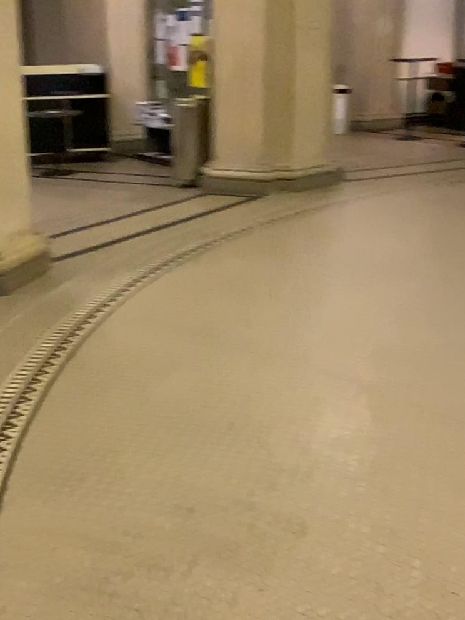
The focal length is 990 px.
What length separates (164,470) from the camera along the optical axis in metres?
3.65

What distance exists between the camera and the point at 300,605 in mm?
2783

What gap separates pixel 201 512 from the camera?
3.33 meters

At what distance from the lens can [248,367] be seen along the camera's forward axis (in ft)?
15.6

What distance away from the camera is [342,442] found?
391cm

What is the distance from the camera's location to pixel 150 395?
173 inches

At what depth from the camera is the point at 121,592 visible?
2.84m
